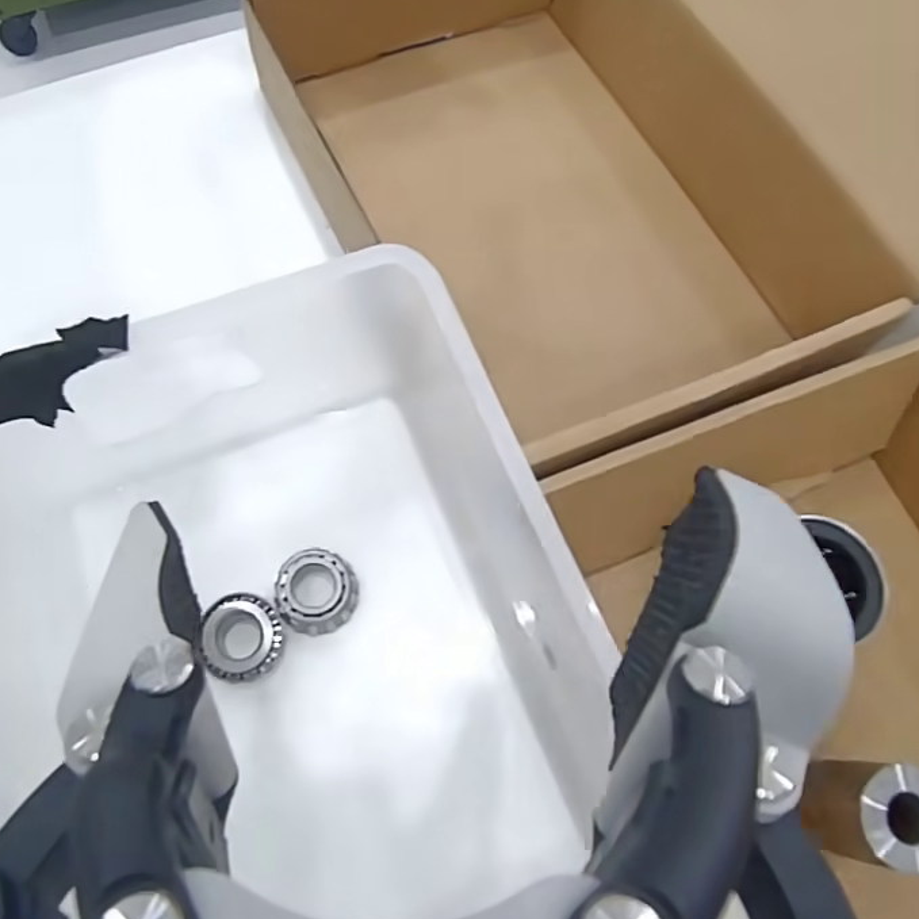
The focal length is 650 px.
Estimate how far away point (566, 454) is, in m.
0.245
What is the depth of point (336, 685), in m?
0.283
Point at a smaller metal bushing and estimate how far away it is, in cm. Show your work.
Pixel: (316, 582)
Edges: (316, 548), (316, 634)
Size in the image = 634 − 548 = 86 px
Actual size ≈ 3.7 cm
Distance = focal length × actual size / size in the image = 650 × 3.7 / 86 = 28.0 cm
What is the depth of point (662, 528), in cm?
28.7
